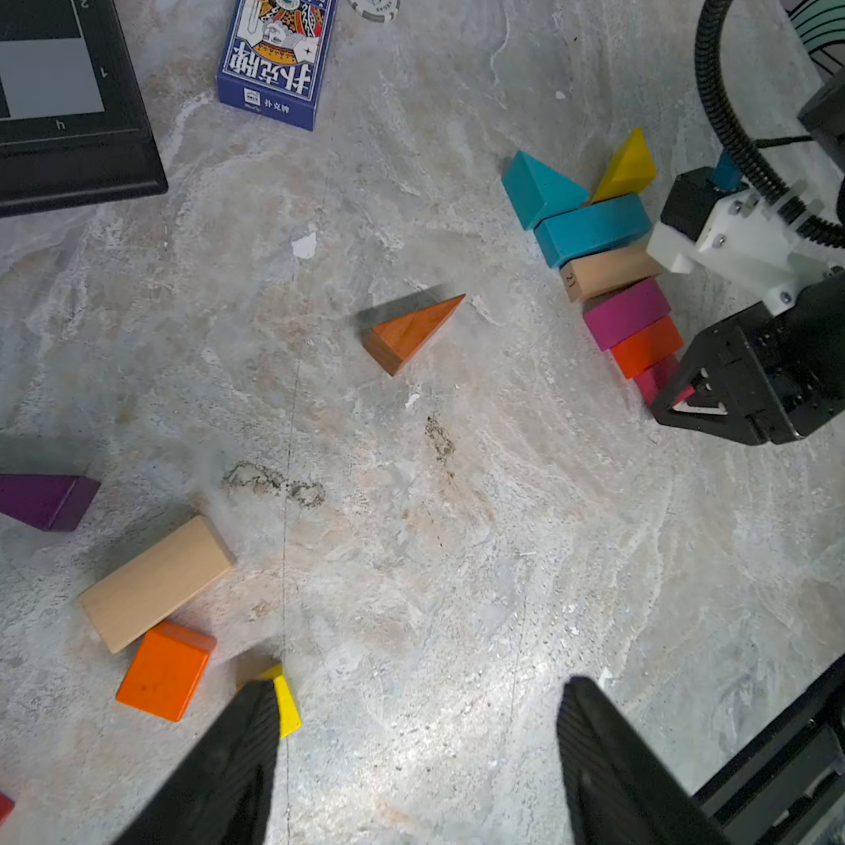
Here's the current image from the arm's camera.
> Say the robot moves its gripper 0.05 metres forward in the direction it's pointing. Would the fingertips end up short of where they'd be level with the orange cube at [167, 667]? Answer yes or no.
yes
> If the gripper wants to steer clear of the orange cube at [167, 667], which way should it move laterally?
right
